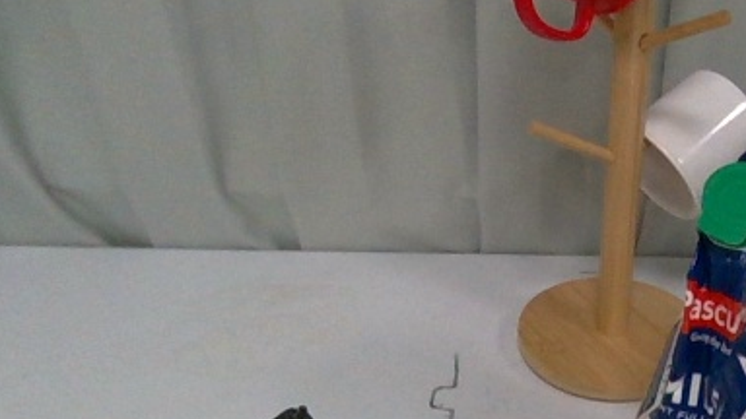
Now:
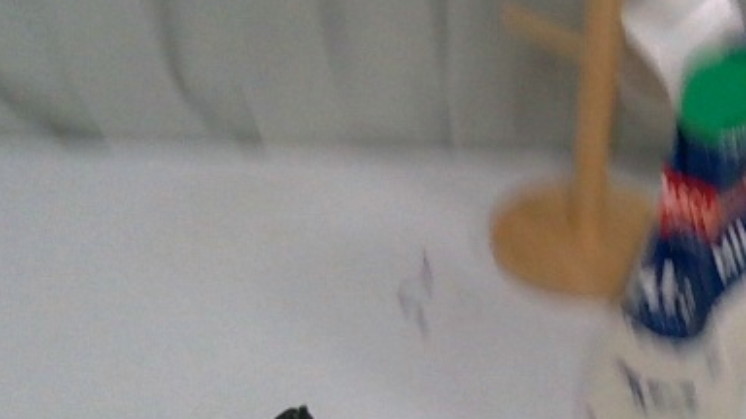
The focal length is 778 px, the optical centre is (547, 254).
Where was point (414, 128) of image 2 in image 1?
[446, 234]
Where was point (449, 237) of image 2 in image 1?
[479, 340]
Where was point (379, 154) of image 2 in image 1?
[412, 258]
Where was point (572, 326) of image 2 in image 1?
out of view
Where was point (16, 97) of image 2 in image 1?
[72, 207]
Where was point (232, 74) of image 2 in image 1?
[274, 184]
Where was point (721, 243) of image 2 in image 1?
out of view
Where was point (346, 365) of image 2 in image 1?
out of view
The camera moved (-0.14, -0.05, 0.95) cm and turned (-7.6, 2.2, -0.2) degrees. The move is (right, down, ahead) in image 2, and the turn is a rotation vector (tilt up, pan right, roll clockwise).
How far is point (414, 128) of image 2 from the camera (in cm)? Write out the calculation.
Same point in image 1: (446, 234)
Lens distortion: small
With the camera's turn undone = (446, 234) rotated by (7.6, -2.2, 0.2) degrees = (414, 129)
Disparity in y = 129 - 128 = 1 px, too small to triangulate
Estimated depth ≈ 58.3 cm
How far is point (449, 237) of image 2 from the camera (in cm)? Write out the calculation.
Same point in image 1: (479, 340)
Lens distortion: small
With the camera's turn undone = (479, 340) rotated by (7.6, -2.2, 0.2) degrees = (449, 236)
Disparity in y = 236 - 237 = -1 px, too small to triangulate
Estimated depth ≈ 53.3 cm
